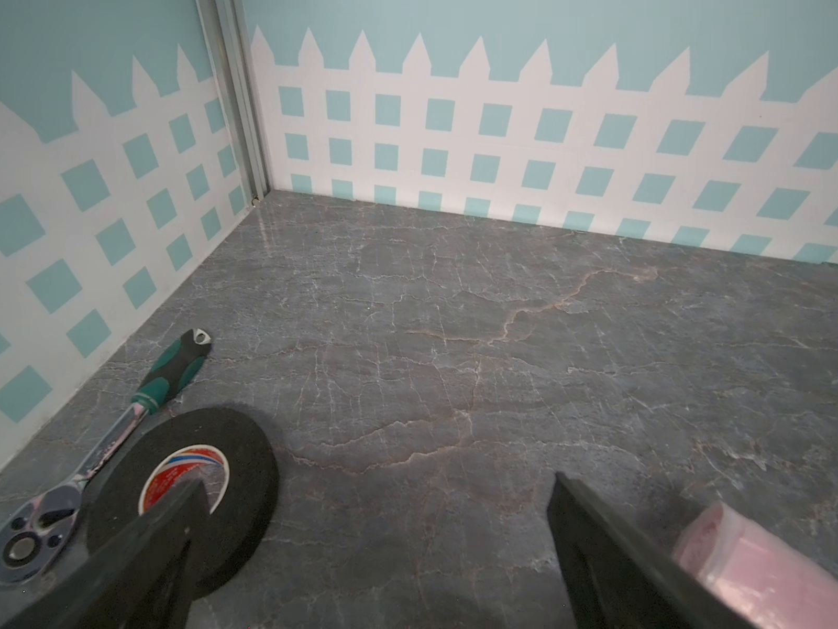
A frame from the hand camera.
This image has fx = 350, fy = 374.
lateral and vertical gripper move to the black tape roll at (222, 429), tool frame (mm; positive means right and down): -87, 65
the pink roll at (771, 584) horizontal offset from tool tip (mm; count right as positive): 156
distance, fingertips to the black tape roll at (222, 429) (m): 0.141
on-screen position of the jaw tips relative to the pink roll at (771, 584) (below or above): above
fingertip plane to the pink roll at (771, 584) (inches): 0.5
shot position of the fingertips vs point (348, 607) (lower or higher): higher
